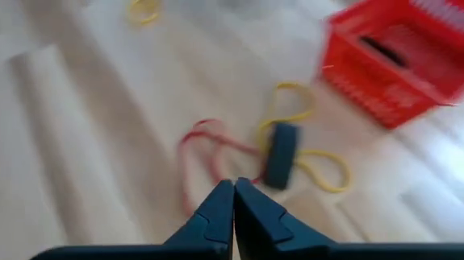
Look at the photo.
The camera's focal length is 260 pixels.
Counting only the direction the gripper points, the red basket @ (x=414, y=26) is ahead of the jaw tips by 8.5 in.
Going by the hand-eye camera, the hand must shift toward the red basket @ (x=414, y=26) up.
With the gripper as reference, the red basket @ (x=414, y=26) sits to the right.
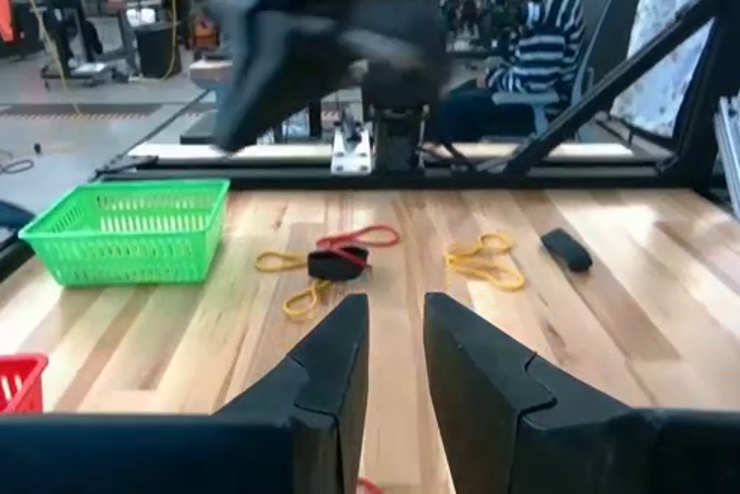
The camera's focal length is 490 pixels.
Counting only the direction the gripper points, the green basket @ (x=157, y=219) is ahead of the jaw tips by 14.5 in.
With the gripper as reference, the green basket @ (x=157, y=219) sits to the left.
